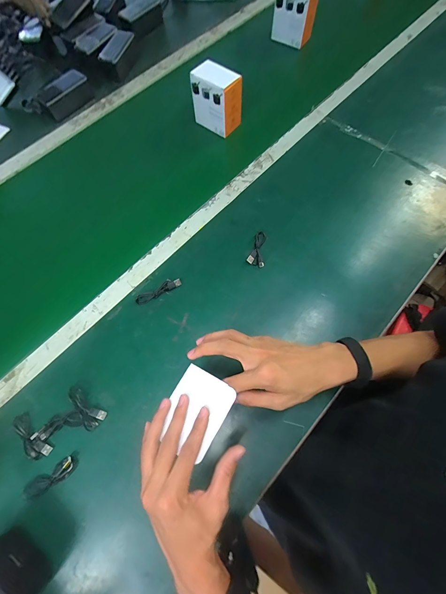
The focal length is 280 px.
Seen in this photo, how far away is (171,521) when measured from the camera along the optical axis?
273 mm

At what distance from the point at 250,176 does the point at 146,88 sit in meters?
0.437

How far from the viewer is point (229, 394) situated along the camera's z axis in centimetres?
33.7

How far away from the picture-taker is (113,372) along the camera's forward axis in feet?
1.556

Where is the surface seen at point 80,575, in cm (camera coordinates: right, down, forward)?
(-19.2, 37.6, 37.4)

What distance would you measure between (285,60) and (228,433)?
113.3cm

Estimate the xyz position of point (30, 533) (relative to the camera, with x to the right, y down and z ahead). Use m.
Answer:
(-0.266, 0.328, 0.383)

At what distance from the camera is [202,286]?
1.756 feet

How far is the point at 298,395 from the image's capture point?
0.340 metres

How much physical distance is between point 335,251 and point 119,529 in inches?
23.17

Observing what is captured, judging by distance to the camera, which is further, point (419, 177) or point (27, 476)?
point (419, 177)

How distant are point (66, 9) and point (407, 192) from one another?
1.006 metres

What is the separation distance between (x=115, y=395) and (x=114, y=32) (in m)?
0.940

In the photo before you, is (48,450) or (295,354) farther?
(48,450)

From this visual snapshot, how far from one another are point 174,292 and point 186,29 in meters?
1.092

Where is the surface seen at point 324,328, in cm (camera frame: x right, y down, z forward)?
(18.1, 5.7, 49.4)

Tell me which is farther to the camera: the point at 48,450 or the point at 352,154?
the point at 352,154

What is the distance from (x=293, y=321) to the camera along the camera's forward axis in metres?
0.501

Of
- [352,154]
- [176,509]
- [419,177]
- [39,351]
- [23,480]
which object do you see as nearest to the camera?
[176,509]

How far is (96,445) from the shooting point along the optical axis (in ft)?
1.426

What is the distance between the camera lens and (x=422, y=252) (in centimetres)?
53.8

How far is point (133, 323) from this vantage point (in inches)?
19.94

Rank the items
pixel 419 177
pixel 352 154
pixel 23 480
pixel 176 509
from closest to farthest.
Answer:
pixel 176 509 → pixel 23 480 → pixel 419 177 → pixel 352 154
